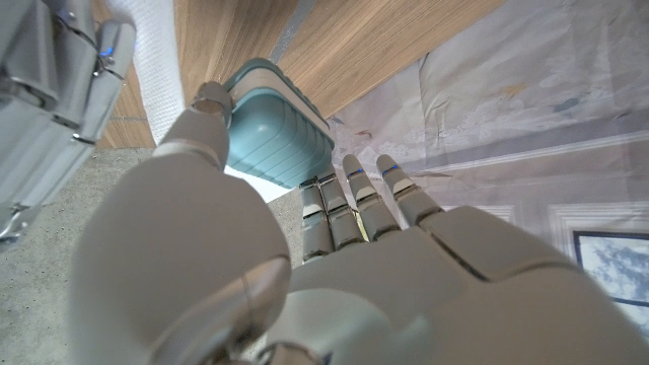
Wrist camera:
distance camera the surface at 312,32
A rough figure will do. Reply in plain English.
Looking through the camera, the surface at 312,32 is about 31 cm away.

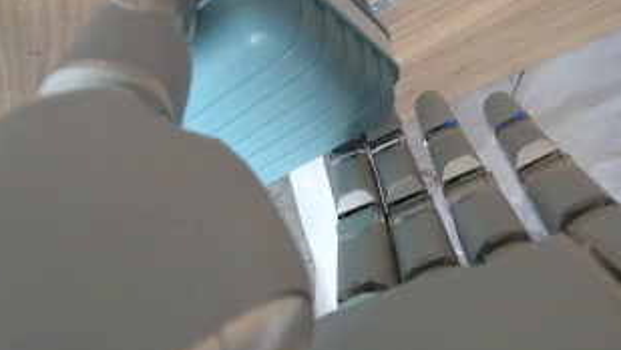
distance camera the surface at 421,31
A rough figure will do. Reply in plain English.
Looking through the camera, the surface at 421,31 is about 37 cm away.

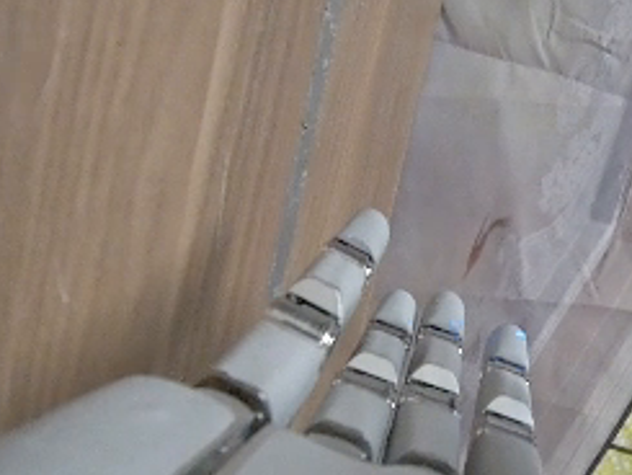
distance camera the surface at 83,192
A rough figure will do. Reply in plain English.
Looking through the camera, the surface at 83,192 is about 15 cm away.

